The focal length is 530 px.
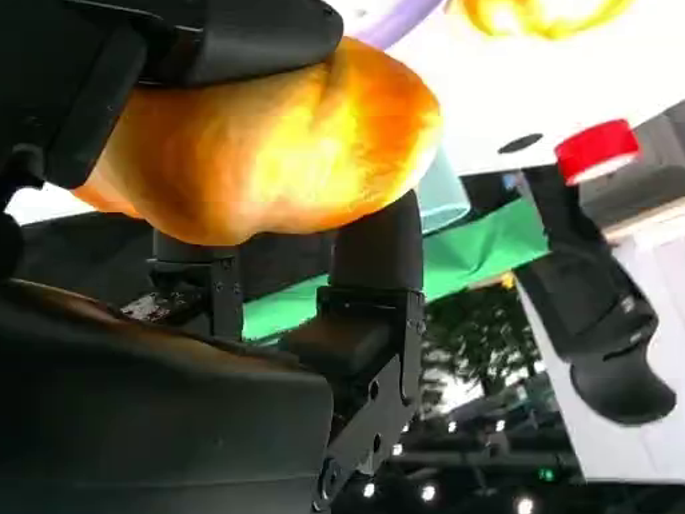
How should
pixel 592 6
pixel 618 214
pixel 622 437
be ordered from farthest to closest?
pixel 622 437, pixel 618 214, pixel 592 6

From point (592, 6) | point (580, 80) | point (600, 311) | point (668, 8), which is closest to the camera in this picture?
point (592, 6)

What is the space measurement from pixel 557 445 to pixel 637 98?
443.6 centimetres

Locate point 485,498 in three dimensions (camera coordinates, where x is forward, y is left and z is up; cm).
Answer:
(452.2, -123.1, -209.0)

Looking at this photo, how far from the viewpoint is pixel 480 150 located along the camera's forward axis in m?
0.596

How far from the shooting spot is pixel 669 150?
1.931 metres

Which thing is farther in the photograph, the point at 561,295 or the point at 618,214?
the point at 618,214

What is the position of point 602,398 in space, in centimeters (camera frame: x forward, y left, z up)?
(137.5, -68.5, -37.3)

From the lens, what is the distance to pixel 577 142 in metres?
0.650

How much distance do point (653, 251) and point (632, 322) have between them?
107.1 centimetres

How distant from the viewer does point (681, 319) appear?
217.4 cm

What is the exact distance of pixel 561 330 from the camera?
135.7 cm

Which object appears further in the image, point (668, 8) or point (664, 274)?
point (664, 274)

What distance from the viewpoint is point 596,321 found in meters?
1.338

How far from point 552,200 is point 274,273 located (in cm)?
91.4

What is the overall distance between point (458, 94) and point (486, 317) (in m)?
4.123

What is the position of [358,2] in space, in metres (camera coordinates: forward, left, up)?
(0.256, -0.008, 0.126)

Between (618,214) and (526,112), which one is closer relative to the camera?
(526,112)

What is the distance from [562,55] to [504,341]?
4.185m

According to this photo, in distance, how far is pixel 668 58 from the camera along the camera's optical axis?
0.488 metres

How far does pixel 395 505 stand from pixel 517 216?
14.483ft

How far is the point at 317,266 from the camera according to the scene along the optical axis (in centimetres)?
82.4

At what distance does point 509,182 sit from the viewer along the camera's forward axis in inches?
42.82
